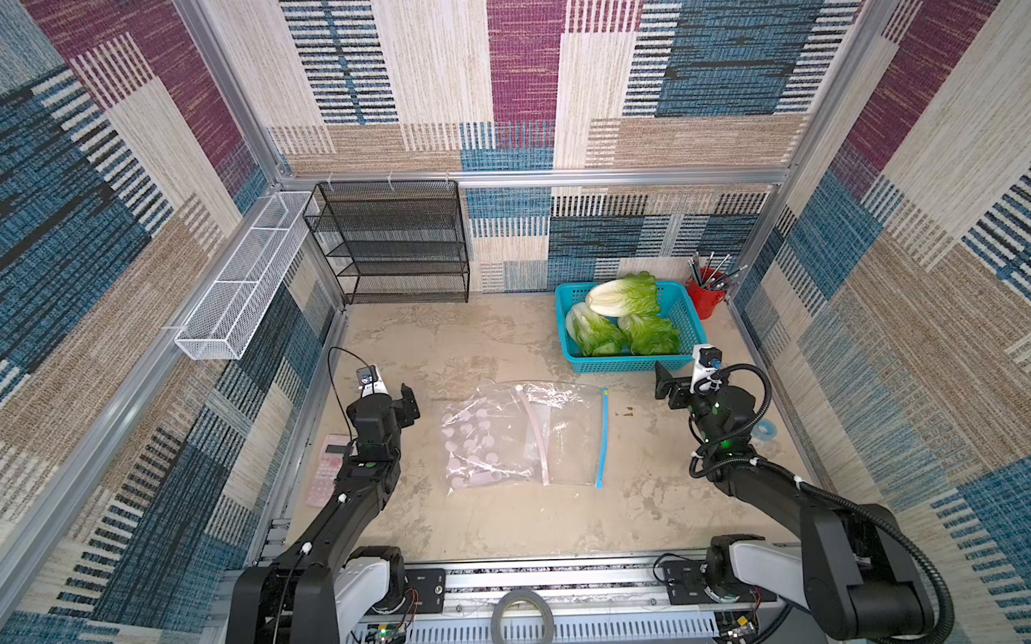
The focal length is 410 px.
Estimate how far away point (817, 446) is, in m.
0.92
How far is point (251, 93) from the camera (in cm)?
81.8
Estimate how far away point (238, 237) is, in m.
0.80
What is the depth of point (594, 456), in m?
0.90
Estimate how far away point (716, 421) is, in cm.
68.7
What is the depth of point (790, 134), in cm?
90.7
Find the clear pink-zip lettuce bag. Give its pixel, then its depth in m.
(499, 433), 0.930 m
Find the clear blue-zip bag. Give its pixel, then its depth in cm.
(568, 424), 95.5 cm
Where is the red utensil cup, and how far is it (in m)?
(704, 294), 1.100 m
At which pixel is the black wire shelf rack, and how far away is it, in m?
(391, 240), 1.113 m
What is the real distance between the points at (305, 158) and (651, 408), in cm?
99.2
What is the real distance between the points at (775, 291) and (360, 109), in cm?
107.3
